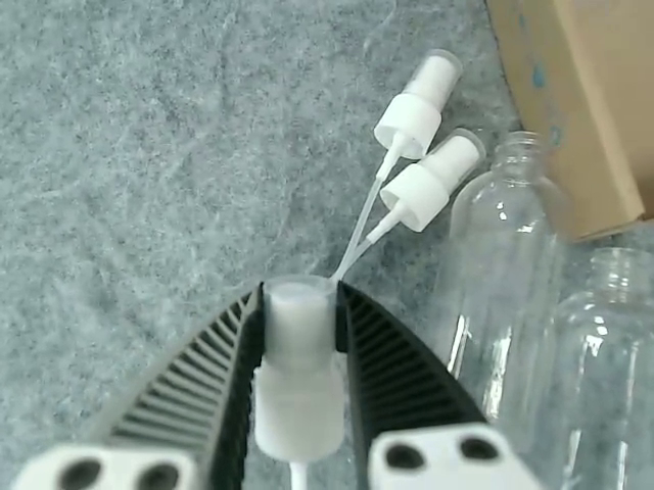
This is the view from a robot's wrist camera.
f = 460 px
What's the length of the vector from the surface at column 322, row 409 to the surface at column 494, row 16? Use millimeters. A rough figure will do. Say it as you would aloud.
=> One hundred sixty-eight millimetres.
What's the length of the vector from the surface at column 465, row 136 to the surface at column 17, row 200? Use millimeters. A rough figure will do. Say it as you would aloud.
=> One hundred ninety-six millimetres.
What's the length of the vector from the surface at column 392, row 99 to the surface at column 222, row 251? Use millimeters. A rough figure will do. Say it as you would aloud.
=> Ninety-three millimetres.
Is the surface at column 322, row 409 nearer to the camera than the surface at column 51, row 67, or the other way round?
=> The surface at column 322, row 409.
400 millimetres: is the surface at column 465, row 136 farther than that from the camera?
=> No.
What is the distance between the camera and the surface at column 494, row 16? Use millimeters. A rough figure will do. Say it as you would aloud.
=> One hundred eighty-nine millimetres.
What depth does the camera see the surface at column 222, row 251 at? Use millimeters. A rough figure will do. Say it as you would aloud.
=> One hundred ninety-three millimetres.
